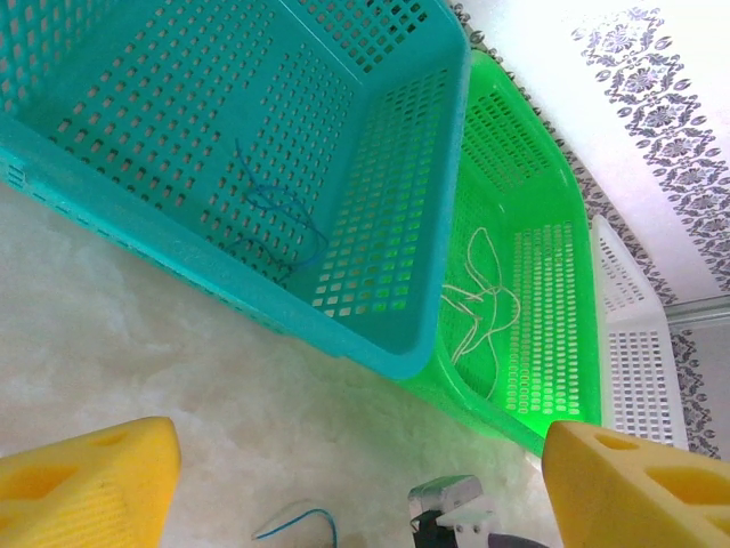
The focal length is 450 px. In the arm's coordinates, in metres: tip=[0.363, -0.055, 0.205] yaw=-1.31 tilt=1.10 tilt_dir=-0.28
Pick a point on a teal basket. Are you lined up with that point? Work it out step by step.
Teal basket: at (265, 147)
Spot straight below the gripper: (82, 456)
Error right in the image ≈ 0.073 m
Error up in the image ≈ 0.222 m
Image right, in the arm's axes = (cos(yaw), sin(yaw)) = (cos(-1.31), sin(-1.31)) = (0.258, -0.966)
Image up, in the arm's axes = (-sin(yaw), cos(yaw)) = (0.966, 0.258)
Move = error right × image right + error up × image up = 0.073 × (0.258, -0.966) + 0.222 × (0.966, 0.258) = (0.233, -0.013) m
Goal = tip + move = (0.363, -0.055) + (0.233, -0.013) = (0.596, -0.068) m
Distance to move = √(0.233² + (-0.013)²) = 0.233 m
Lined up (within 0.02 m)? 0.233 ≥ 0.02, so no
